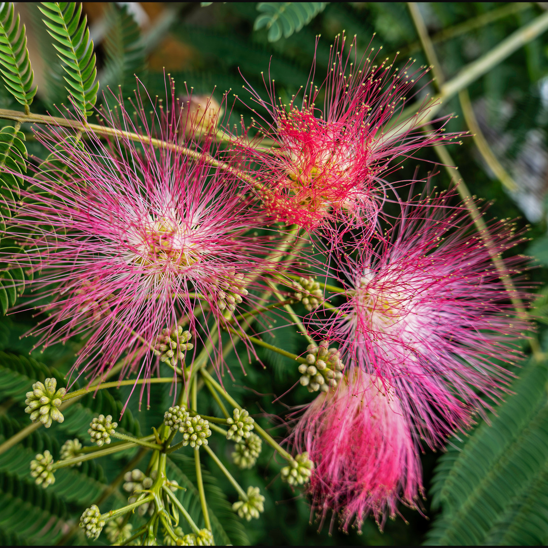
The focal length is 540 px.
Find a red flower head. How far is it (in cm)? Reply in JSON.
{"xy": [135, 241], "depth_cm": 11.2}
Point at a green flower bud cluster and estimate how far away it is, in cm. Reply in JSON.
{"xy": [321, 367], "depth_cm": 10.5}
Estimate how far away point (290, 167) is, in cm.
11.3
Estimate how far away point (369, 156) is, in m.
0.112
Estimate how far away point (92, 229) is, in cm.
10.8
